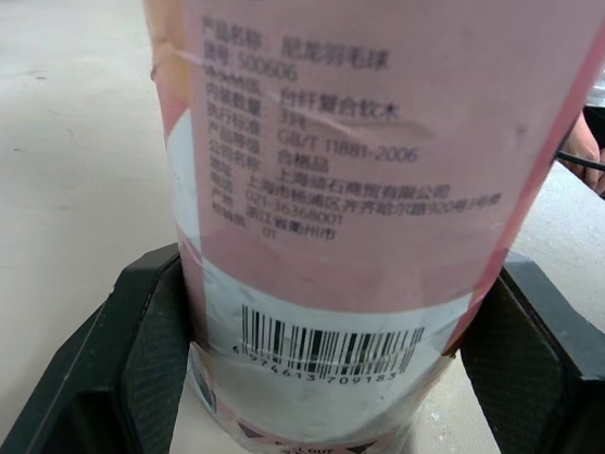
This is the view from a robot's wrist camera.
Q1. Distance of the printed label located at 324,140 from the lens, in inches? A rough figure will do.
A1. Roughly 2 in.

